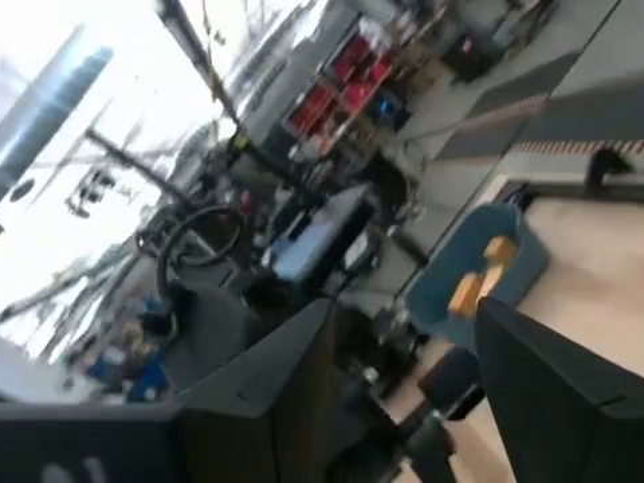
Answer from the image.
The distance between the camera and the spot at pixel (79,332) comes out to 3.9 m.
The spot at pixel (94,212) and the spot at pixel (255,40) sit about 2.1 m from each other.
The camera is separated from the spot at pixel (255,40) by 4.1 m.
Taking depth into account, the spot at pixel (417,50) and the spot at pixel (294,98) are 1.3 m apart.
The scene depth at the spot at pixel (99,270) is 3.9 m.
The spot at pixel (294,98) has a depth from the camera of 4.2 m.
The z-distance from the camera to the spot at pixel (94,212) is 3.8 m.
